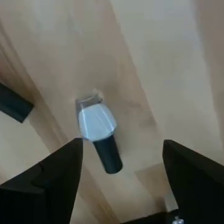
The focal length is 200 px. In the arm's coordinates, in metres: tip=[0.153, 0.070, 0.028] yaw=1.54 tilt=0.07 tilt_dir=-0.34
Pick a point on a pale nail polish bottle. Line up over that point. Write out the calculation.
Pale nail polish bottle: pixel (99, 132)
Spot straight below the gripper: (119, 113)
Offset right in the image ≈ -0.014 m
Offset up in the image ≈ -0.005 m
Image right, in the arm's axes = (cos(yaw), sin(yaw)) = (cos(1.54), sin(1.54)) = (0.031, 1.000)
Image up, in the arm's axes = (-sin(yaw), cos(yaw)) = (-1.000, 0.031)
Move = offset right × image right + offset up × image up = -0.014 × (0.031, 1.000) + (-0.005) × (-1.000, 0.031) = (0.005, -0.014) m
Target = tip + move = (0.153, 0.070) + (0.005, -0.014) = (0.158, 0.056) m
Distance to move = √(0.005² + (-0.014)²) = 0.015 m
Lined up before moving (within 0.02 m)? 0.015 < 0.02, so yes
